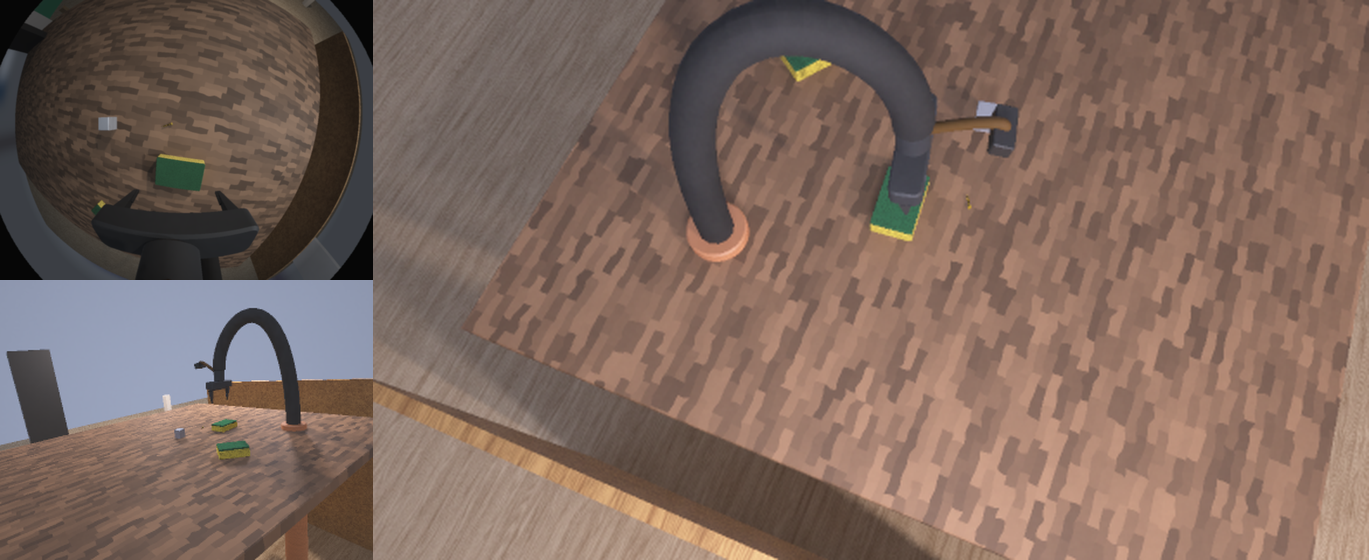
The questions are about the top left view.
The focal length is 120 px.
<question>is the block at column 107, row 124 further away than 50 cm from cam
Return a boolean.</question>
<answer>False</answer>
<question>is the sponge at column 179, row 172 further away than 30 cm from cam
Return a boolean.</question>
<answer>False</answer>
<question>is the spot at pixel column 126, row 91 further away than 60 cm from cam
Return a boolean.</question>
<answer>False</answer>
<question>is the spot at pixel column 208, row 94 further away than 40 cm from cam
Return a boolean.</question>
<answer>False</answer>
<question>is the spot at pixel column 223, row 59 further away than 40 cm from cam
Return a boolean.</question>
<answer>False</answer>
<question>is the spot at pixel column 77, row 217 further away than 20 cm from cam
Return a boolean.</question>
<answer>True</answer>
